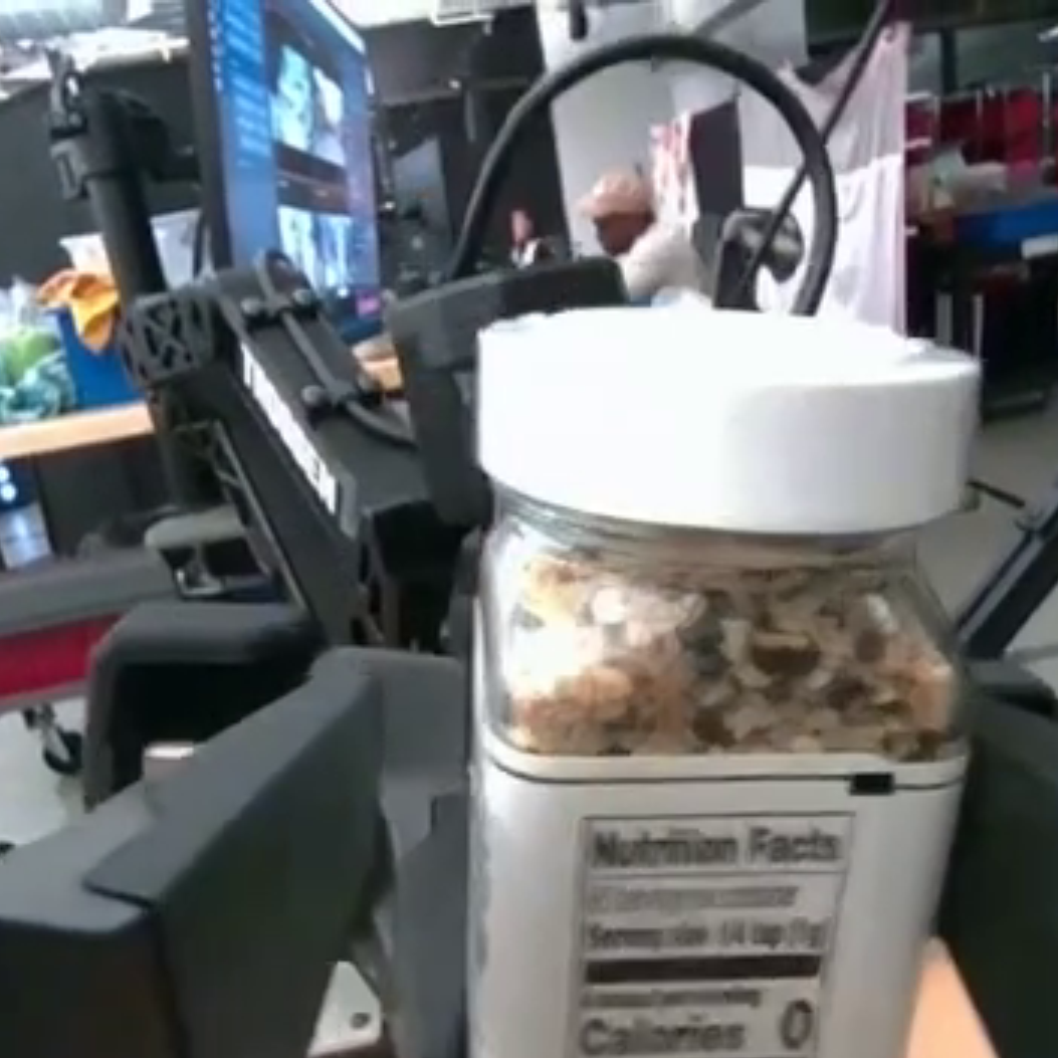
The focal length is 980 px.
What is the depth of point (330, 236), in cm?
116.5
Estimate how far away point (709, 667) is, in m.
0.080
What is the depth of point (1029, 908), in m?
0.080
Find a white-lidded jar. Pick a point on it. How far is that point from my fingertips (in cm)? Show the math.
Where the fingertips would meet: pixel (628, 723), depth ≈ 11.0 cm
White-lidded jar: pixel (721, 770), depth ≈ 8.0 cm
Ahead = object depth − fingertip depth = 8.0 − 11.0 = -3.0 cm
Right of the fingertips ≈ 0.5 cm
Down from the fingertips ≈ -0.1 cm
Straight-line distance = √(ahead² + right² + down²) = √((-3.0)² + 0.5² + (-0.1)²) = 3.0 cm
